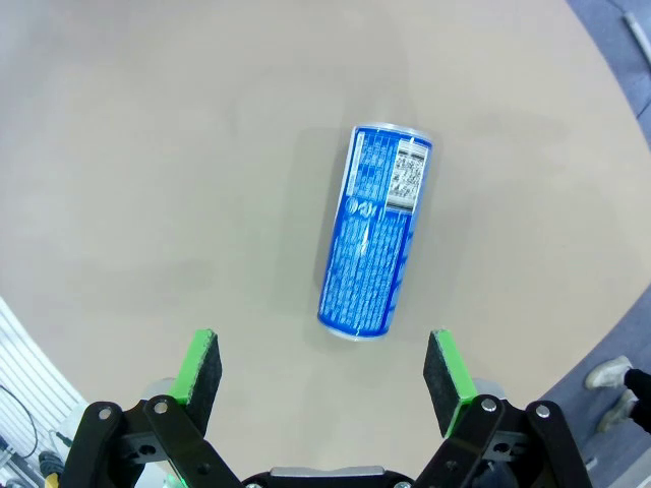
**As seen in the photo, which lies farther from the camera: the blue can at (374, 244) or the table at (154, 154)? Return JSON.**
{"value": "table"}

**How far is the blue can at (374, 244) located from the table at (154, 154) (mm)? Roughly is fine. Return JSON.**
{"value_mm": 180}

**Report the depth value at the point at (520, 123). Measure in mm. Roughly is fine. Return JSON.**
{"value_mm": 255}

